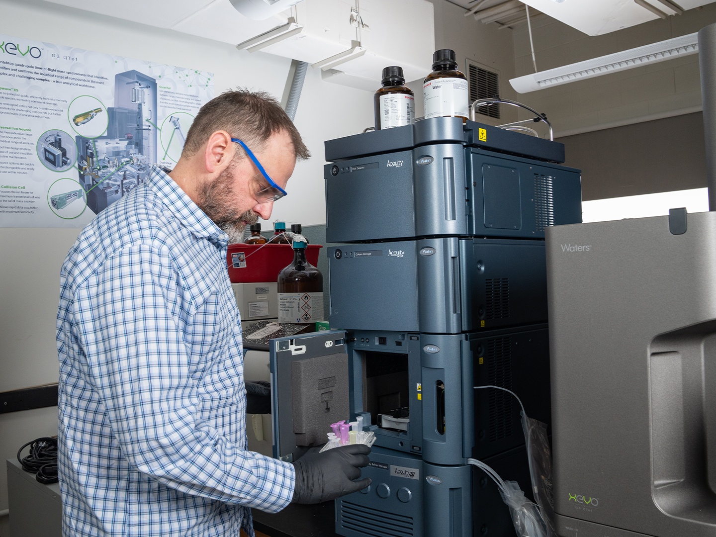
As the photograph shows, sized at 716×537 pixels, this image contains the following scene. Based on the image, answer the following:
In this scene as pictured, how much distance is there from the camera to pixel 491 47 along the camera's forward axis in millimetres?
4290

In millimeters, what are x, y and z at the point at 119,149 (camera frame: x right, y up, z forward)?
(-942, 468, 2313)

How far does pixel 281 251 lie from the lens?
190 centimetres

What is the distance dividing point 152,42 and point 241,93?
164 cm

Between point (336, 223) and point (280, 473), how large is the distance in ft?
1.96

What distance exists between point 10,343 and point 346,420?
1.42 meters

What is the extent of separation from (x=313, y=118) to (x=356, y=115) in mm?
322

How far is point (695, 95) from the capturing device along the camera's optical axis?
145 inches

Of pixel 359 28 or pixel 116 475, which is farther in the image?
pixel 359 28

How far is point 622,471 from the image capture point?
818 millimetres

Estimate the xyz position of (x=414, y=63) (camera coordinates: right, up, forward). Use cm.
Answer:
(28, 100, 298)

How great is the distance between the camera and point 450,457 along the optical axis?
3.85ft

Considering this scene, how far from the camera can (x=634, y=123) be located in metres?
3.92

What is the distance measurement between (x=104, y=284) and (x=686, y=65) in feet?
12.7

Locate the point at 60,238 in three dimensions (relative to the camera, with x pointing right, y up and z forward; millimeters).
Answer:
(-1112, 113, 2176)

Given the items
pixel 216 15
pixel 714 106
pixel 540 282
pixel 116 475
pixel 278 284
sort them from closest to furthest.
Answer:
pixel 116 475 < pixel 714 106 < pixel 540 282 < pixel 278 284 < pixel 216 15

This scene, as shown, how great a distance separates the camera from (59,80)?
216 centimetres

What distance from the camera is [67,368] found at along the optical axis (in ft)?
3.09

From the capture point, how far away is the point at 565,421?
869 mm

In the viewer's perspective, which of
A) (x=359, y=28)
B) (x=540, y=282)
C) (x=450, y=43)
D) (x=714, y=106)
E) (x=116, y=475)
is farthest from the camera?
(x=450, y=43)

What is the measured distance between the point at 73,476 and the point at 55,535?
835 mm

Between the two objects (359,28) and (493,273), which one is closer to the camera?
(493,273)

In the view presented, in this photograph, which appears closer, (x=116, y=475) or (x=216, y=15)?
(x=116, y=475)
